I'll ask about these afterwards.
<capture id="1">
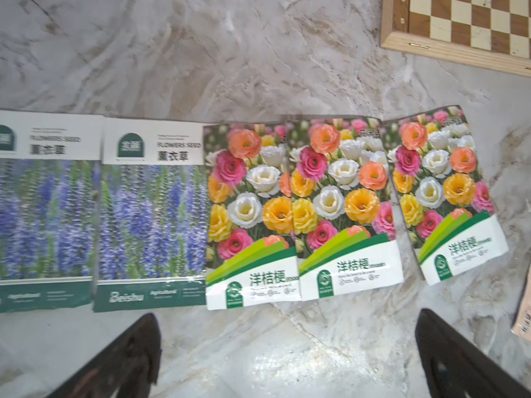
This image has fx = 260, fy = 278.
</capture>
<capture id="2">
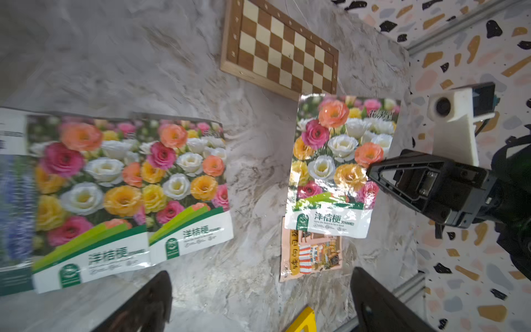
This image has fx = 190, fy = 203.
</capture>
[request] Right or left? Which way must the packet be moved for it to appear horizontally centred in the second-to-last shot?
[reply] right
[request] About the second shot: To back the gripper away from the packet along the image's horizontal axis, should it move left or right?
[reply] left
